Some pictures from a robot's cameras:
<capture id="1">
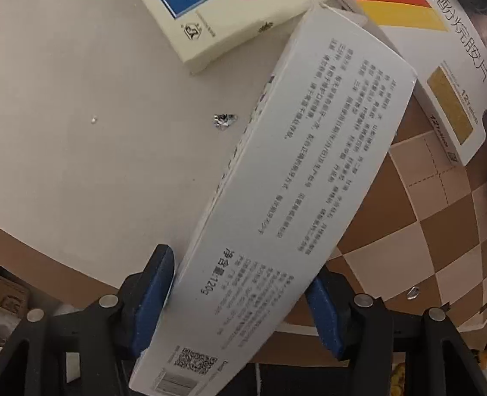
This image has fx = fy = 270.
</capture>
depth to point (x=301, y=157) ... 8.4 cm
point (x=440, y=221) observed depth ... 12.7 cm
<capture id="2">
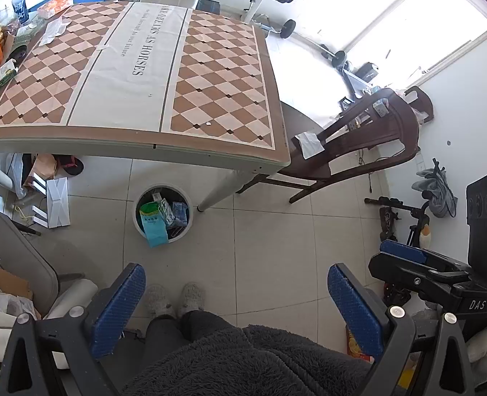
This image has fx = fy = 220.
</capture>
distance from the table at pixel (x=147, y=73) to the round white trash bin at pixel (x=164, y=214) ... 55.5 cm
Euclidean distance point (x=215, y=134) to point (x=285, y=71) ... 187.2 cm
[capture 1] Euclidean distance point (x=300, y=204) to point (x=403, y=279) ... 10.7 cm
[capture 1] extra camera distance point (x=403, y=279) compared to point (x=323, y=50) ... 6.3 cm
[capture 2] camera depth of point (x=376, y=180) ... 194.9 cm
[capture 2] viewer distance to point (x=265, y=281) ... 118.0 cm
